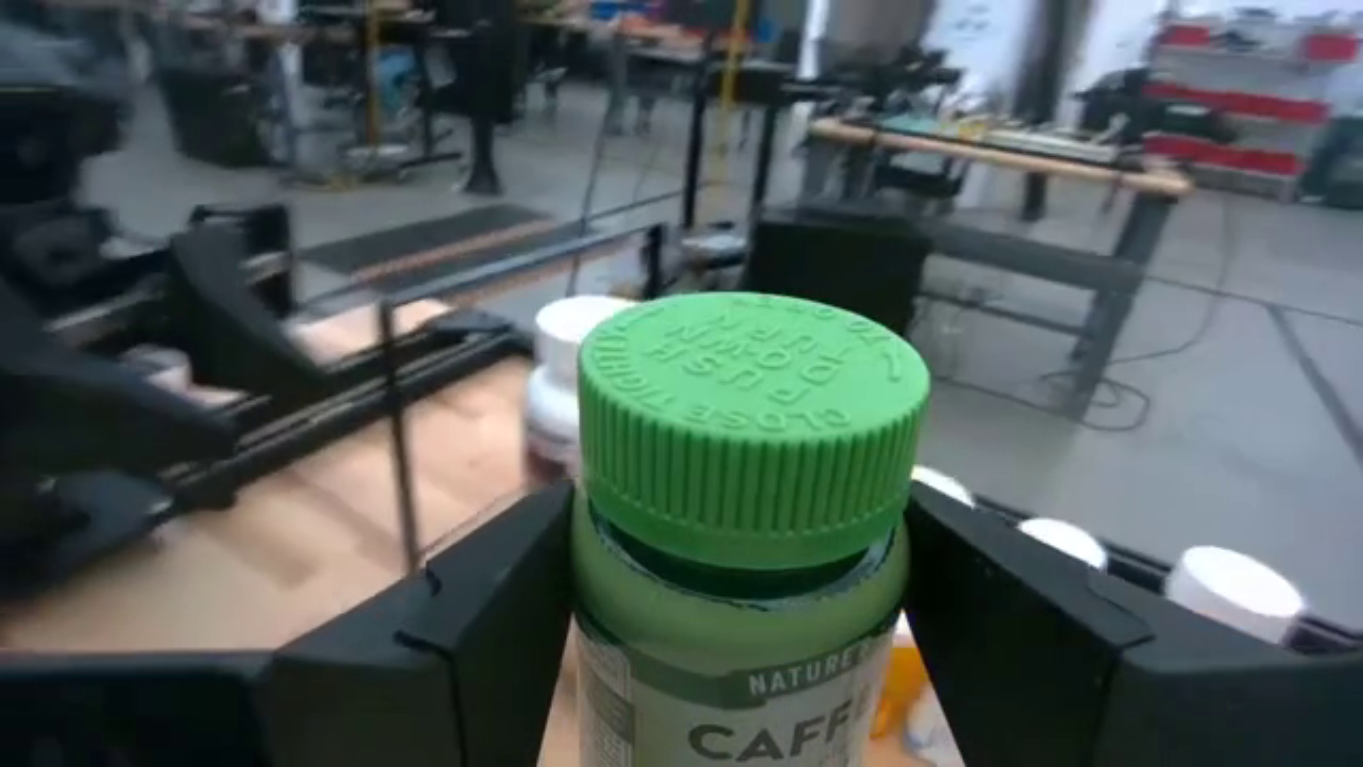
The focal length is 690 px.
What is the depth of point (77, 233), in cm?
22.6
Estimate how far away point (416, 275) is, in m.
2.895
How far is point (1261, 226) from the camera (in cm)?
463.8
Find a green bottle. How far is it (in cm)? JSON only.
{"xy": [754, 393], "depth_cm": 8.1}
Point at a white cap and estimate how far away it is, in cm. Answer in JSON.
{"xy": [1223, 584], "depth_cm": 26.3}
